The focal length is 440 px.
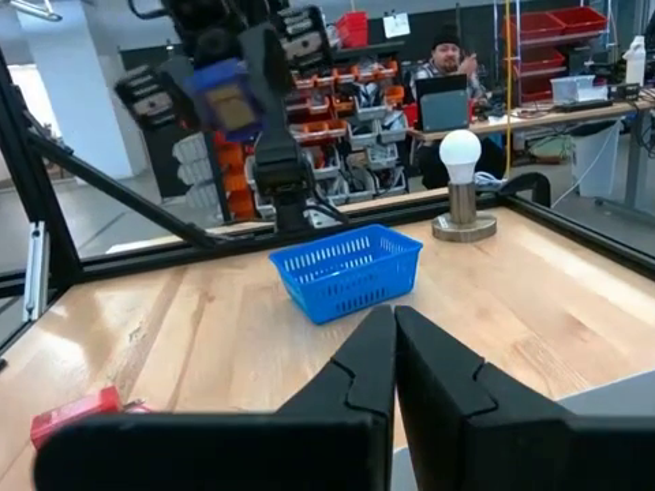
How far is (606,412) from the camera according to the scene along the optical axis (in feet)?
0.72

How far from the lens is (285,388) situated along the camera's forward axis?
0.39m

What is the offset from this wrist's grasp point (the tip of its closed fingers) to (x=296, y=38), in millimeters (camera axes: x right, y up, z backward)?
(-42, 197, -275)

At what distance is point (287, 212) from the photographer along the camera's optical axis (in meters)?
0.73

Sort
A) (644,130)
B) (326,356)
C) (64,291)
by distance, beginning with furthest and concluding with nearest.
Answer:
(644,130)
(64,291)
(326,356)

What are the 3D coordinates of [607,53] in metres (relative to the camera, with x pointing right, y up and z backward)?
(2.244, 1.534, -3.420)

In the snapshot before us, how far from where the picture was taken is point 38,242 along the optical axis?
2.144 ft

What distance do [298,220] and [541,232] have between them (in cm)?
37.2

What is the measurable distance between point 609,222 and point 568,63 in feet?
5.27

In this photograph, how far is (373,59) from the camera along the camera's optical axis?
216.4cm

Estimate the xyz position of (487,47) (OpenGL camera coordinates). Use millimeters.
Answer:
(1340, 1656, -3629)

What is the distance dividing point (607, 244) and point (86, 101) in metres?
5.01

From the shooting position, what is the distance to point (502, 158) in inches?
97.79

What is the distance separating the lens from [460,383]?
6.5 cm

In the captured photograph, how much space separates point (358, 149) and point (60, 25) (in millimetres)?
3767

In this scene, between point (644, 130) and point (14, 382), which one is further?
point (644, 130)

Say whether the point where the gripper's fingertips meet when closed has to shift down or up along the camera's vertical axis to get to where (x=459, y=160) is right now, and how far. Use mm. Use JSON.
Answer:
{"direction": "up", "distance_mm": 140}

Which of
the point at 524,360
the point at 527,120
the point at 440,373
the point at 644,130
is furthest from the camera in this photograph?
the point at 644,130

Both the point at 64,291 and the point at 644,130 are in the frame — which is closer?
the point at 64,291

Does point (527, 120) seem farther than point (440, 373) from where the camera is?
Yes

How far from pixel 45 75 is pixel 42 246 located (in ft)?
15.47

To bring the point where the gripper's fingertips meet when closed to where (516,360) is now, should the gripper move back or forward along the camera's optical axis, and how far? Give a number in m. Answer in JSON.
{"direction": "forward", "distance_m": 0.263}

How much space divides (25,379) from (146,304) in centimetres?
15.9

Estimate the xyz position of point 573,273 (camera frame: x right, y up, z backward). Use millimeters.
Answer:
(283, -32, -494)

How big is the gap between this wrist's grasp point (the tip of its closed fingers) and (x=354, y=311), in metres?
0.38

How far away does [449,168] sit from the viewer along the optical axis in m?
0.63

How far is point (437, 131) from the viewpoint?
84.56 inches
